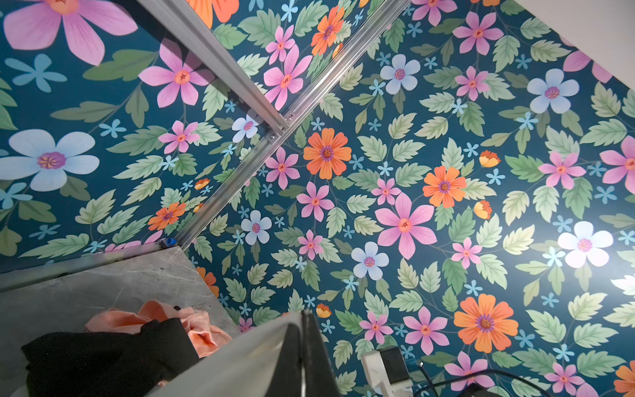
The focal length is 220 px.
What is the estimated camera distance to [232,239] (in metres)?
0.613

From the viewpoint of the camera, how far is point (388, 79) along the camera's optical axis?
53.0 cm

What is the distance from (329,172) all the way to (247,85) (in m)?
0.277

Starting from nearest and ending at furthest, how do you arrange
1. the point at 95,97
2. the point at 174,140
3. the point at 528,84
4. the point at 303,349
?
the point at 303,349, the point at 95,97, the point at 174,140, the point at 528,84

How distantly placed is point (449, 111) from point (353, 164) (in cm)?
23.7

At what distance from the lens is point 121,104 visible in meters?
0.267

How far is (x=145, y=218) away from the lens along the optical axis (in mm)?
458

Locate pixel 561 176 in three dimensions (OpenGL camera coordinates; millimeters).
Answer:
(529, 48, -455)

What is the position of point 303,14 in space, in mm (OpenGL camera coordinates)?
(-2, 281, -355)

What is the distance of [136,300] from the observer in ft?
1.315

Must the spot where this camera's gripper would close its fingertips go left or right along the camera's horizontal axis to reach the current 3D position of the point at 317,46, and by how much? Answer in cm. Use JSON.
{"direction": "right", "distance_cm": 2.4}

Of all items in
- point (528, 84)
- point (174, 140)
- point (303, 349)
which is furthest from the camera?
point (528, 84)

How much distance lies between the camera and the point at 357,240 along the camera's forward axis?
0.546 metres

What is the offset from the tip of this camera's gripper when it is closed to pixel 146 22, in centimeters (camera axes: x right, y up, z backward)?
(-16.0, 22.0, -12.9)

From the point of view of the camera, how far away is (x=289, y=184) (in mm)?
581

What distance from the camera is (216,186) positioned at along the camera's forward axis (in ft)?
1.889

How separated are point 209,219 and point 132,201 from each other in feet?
0.753

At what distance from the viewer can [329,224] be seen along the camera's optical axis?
22.01 inches

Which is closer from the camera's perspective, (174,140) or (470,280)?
(174,140)

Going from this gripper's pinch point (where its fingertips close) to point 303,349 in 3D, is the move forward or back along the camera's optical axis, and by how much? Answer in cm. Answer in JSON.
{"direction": "back", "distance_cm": 2.2}

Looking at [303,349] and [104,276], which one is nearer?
[303,349]

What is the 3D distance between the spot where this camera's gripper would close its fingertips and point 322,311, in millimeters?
521

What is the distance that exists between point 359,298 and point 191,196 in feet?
1.530

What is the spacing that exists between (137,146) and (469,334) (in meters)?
0.730

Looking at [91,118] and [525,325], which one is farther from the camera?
[525,325]

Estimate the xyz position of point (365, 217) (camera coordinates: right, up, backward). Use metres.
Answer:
(0.148, -0.038, -0.540)

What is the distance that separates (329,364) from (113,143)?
368 millimetres
